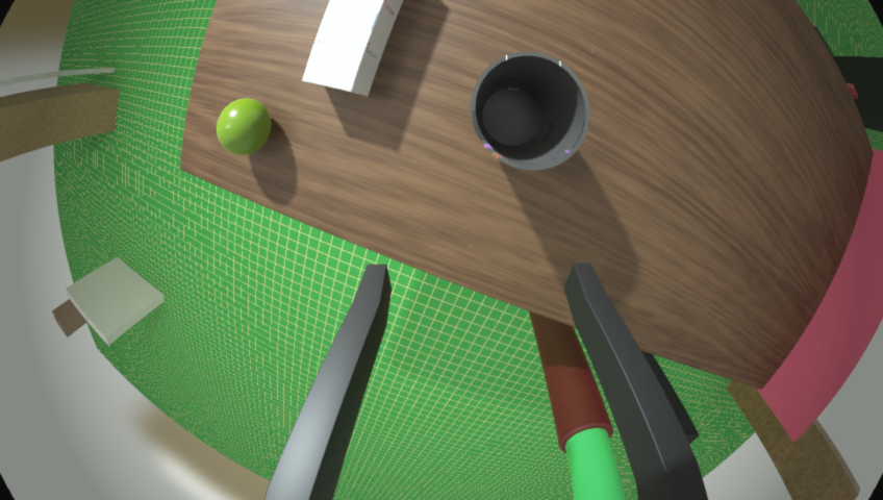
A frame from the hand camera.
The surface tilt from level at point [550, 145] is 86°.
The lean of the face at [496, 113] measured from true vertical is 90°.
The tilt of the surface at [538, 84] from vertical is 6°.
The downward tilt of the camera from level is 67°.
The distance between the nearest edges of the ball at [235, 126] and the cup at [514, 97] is 19.1 centimetres.
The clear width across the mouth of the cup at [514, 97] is 6.5 centimetres.
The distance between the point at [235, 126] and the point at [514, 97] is 24.7 centimetres.
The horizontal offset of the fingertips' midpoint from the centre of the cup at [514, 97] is 7.2 centimetres.
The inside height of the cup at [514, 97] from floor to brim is 9.3 centimetres.
